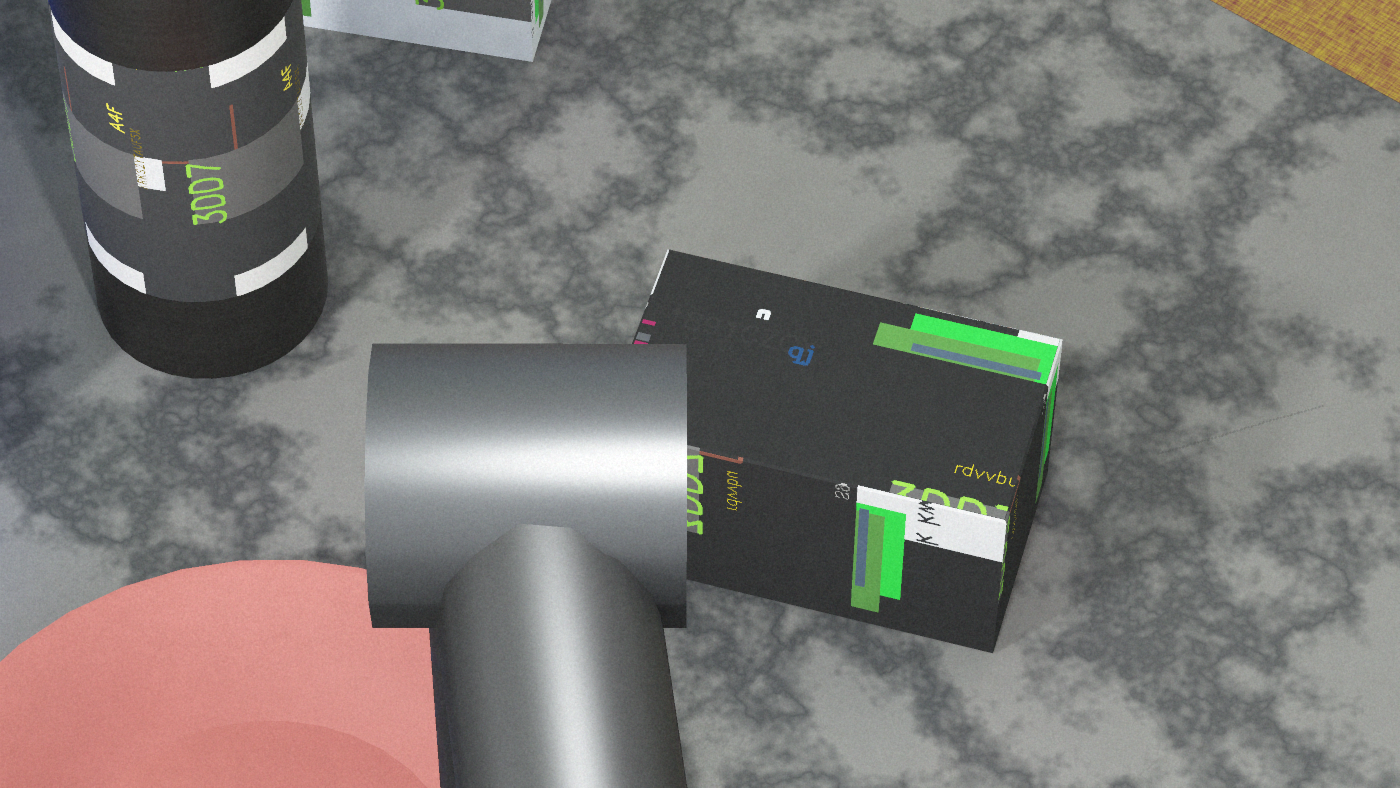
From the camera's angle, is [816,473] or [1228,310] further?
[1228,310]

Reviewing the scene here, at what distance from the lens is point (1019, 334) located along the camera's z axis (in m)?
1.375

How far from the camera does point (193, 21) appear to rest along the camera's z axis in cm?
131.6

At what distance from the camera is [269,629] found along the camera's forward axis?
137.3cm

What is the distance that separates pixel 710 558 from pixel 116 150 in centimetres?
22.2

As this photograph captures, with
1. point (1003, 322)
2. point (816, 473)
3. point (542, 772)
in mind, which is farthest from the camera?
point (1003, 322)

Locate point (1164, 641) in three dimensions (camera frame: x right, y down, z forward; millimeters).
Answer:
(144, 77, 1391)

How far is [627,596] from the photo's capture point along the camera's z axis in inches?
35.06

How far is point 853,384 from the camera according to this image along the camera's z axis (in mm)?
1362

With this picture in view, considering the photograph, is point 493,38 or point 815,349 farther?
point 493,38

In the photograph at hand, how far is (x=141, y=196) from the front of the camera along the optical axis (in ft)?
4.531

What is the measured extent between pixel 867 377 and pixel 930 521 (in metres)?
0.052

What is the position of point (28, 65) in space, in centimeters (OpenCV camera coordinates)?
(-23.0, -11.2, 153.3)

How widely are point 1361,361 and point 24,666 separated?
0.442 metres

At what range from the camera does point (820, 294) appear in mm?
1384

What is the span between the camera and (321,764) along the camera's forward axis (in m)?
1.357

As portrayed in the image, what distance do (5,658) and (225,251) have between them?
0.482ft
